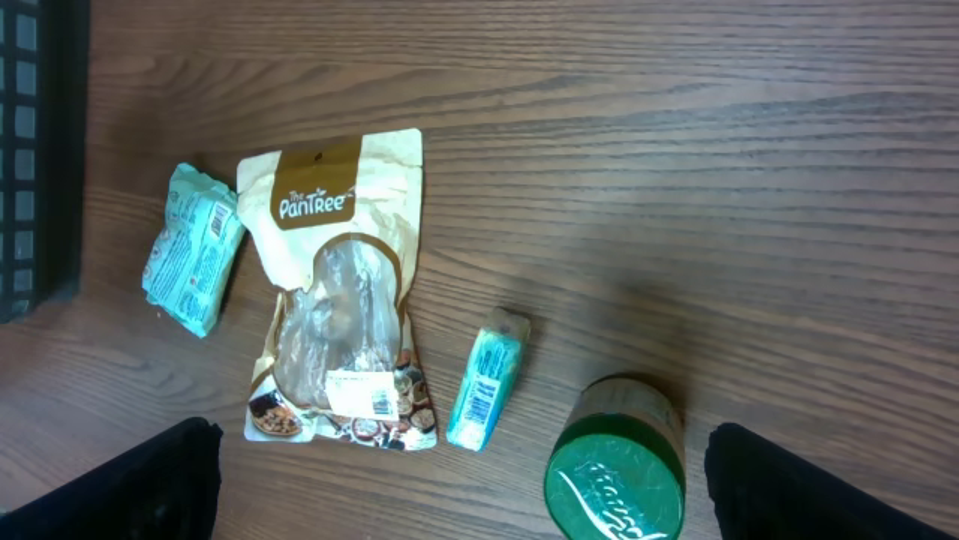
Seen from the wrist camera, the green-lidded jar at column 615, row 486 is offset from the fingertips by 6cm right.
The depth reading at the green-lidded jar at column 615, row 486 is 22cm.
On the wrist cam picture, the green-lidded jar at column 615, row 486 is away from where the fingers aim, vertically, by 11cm down.
